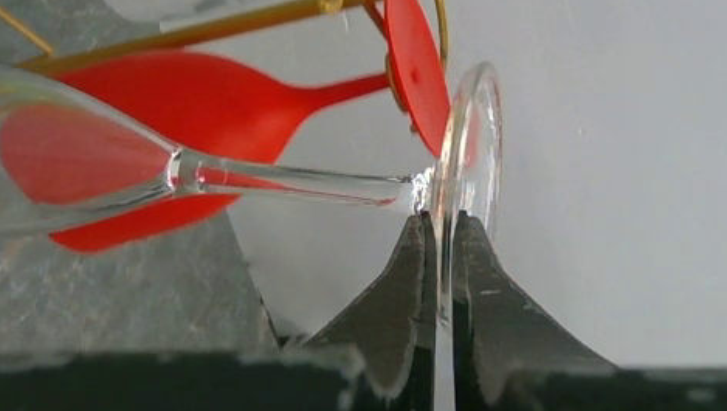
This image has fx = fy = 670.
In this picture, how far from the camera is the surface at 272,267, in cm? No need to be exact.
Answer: 78
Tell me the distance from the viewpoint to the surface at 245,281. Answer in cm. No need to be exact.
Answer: 74
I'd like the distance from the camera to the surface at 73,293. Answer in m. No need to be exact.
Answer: 0.53
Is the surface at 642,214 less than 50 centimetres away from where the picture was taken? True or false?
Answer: False.
